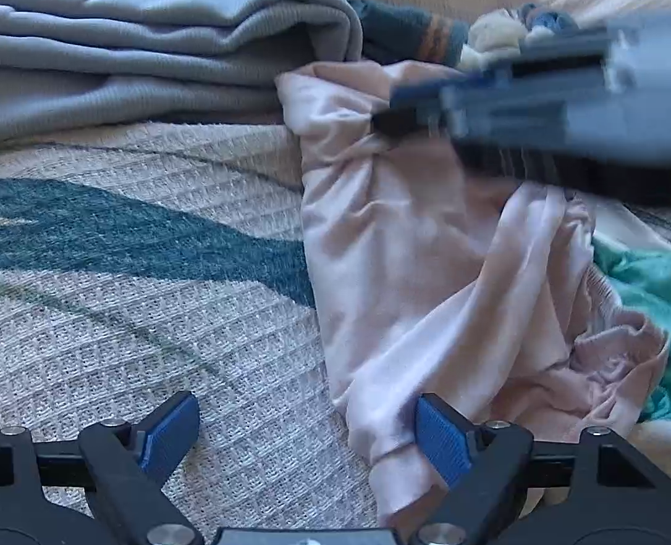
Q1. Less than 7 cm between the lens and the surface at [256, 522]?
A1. no

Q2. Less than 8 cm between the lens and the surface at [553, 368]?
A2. no

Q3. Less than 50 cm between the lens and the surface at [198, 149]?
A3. yes

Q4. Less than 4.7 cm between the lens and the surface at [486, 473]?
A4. no

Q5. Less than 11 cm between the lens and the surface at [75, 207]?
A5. no

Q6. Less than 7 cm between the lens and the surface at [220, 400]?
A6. no

